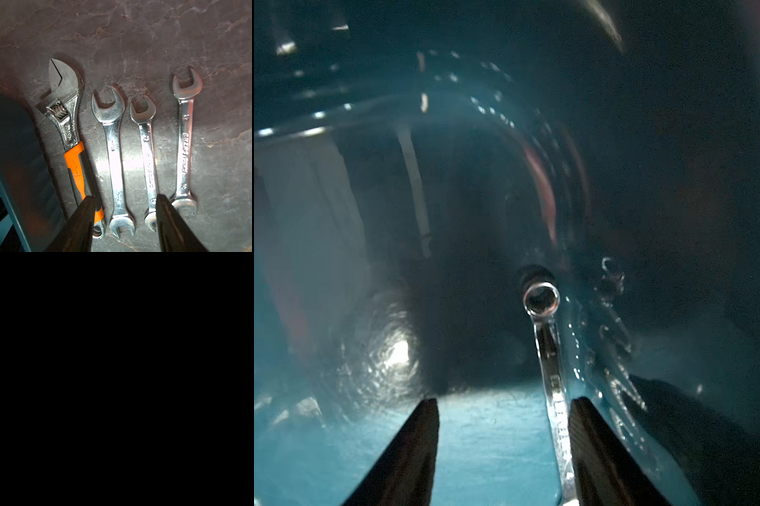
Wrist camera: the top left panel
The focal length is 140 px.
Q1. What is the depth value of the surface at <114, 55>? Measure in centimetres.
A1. 13.8 centimetres

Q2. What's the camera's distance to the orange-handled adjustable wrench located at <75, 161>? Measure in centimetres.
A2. 15.5 centimetres

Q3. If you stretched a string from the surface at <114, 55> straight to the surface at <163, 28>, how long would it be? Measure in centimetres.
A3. 5.0 centimetres

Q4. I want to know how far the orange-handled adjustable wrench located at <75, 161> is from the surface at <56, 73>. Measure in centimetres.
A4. 8.8 centimetres

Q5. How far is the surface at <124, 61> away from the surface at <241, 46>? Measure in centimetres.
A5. 10.2 centimetres

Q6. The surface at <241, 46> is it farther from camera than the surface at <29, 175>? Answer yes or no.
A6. no

